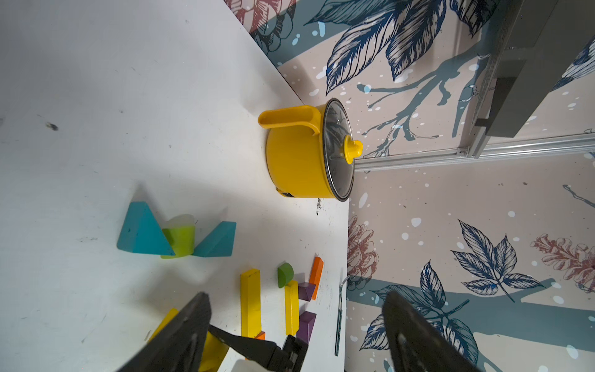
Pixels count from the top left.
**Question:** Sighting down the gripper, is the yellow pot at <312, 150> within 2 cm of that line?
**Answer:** Nope

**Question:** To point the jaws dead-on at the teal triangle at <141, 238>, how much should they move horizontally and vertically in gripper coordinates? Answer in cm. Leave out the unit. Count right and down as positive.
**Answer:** [-13.5, 3.5]

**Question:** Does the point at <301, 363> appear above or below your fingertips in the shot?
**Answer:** Below

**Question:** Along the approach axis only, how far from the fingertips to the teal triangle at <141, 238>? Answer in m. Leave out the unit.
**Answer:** 0.079

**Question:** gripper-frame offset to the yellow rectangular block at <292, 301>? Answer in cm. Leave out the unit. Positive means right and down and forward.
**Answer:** [-0.8, 29.5, 20.6]

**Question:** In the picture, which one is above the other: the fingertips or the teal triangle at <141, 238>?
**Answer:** The teal triangle at <141, 238>

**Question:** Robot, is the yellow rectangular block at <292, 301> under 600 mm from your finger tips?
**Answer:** Yep

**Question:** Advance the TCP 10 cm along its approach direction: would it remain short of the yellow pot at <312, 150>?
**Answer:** Yep

